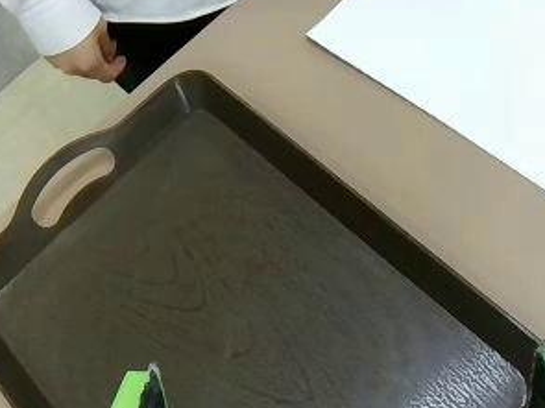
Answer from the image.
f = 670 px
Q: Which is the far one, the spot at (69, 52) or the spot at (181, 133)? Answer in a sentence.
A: The spot at (69, 52) is more distant.
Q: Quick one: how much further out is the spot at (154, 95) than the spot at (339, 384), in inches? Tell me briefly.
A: About 3.8 in.
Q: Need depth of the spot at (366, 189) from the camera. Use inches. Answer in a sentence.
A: It's about 19.7 in away.
